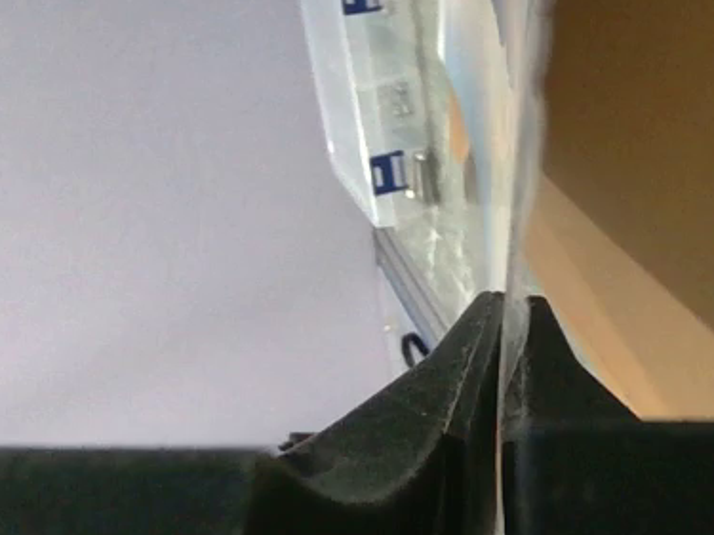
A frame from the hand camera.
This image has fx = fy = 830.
Question: What is the distance between the camera and the surface at (x=33, y=128)?
Answer: 658 mm.

Question: Order the surface at (x=115, y=526) and the surface at (x=417, y=465) by distance to the camera: which is closest?
Answer: The surface at (x=115, y=526).

Question: i need the depth for the surface at (x=225, y=221)
Answer: 746 mm.

Question: Check which of the surface at (x=147, y=96) and the surface at (x=665, y=128) is farther from the camera.
Answer: The surface at (x=147, y=96).

Question: If I'm looking through this camera, how far away is the surface at (x=138, y=256)?
Answer: 741 mm.

